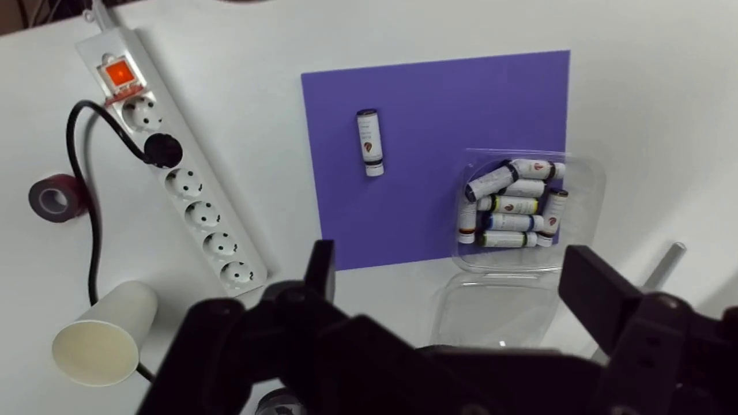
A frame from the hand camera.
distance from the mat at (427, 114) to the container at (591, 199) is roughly 0.264 meters
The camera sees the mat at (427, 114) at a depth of 0.515 meters.
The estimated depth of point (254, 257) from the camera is 0.531 meters.
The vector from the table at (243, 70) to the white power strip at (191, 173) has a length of 0.132 meters.
